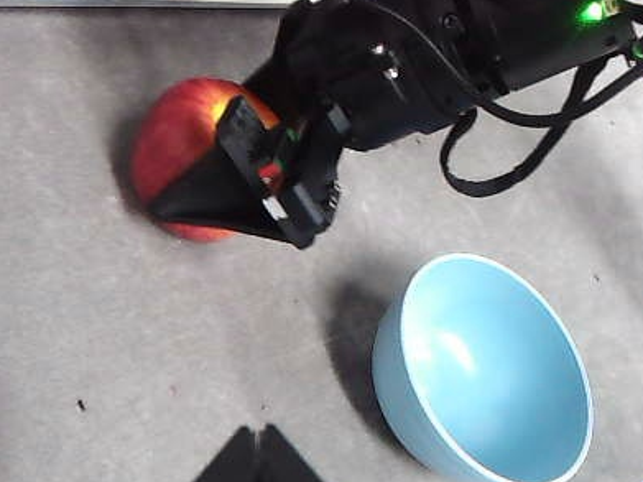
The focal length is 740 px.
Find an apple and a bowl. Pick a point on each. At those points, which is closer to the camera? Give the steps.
Apple: pixel (178, 129), depth ~ 33.7 cm
Bowl: pixel (482, 389), depth ~ 42.3 cm
Compare the depths: 33.7 < 42.3
Answer: apple
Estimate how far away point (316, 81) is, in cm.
32.6
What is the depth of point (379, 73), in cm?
30.3
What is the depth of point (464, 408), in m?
0.42
